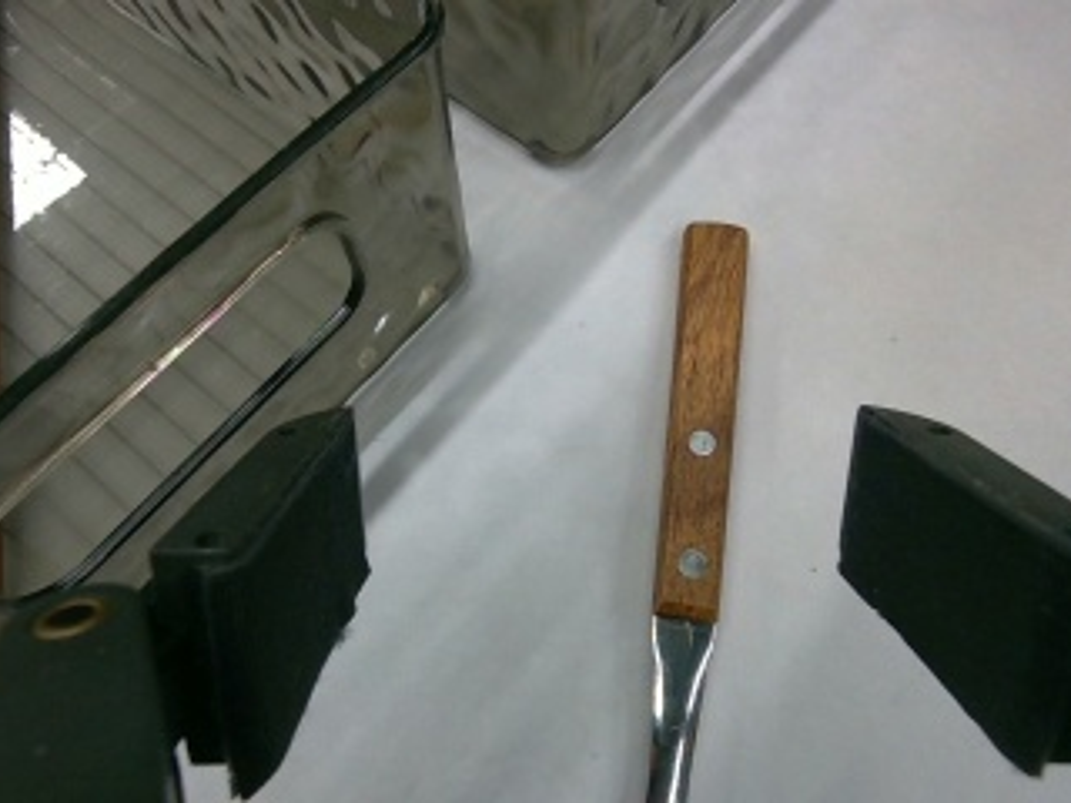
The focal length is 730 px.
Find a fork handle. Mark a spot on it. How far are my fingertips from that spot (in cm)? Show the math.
Where the fingertips would meet: at (607, 450), depth ≈ 11.4 cm
Fork handle: at (704, 416), depth ≈ 16.3 cm
Ahead = object depth - fingertip depth = 16.3 - 11.4 = 4.9 cm
Right of the fingertips ≈ 2.6 cm
Down from the fingertips ≈ -0.4 cm
Distance = √(ahead² + right² + down²) = √(4.9² + 2.6² + (-0.4)²) = 5.6 cm
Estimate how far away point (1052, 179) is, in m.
0.200
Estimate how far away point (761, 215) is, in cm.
19.6
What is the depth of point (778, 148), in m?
0.205
